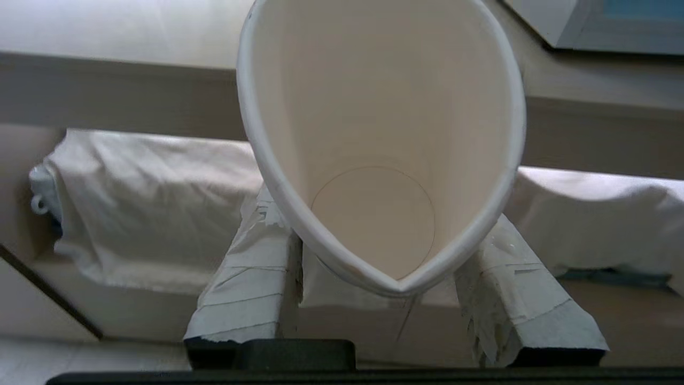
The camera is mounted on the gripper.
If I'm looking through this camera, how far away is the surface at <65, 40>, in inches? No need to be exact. 15 inches
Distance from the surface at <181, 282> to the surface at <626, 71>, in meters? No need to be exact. 0.83 meters
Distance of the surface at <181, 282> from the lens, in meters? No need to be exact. 0.73 meters
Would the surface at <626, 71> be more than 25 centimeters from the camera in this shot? Yes
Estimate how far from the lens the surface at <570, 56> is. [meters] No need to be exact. 0.43 meters
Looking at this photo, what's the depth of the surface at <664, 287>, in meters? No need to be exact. 0.76 meters
